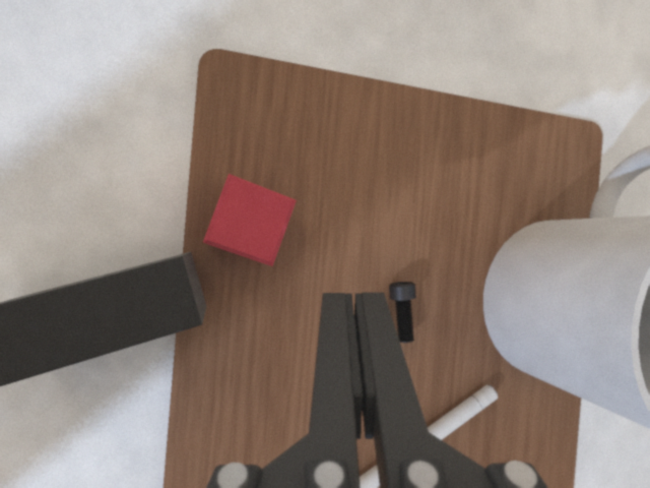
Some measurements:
Seen from the camera, of the block seen at (98, 316) and the pen seen at (445, 425) the further one is the pen.
Along the camera's viewing axis, the mug seen at (580, 301) is 6.0 inches out.
The cube seen at (249, 221) lies at roughly 6.0 inches from the camera.
The photo places the point at (306, 278) at a depth of 7.3 inches.
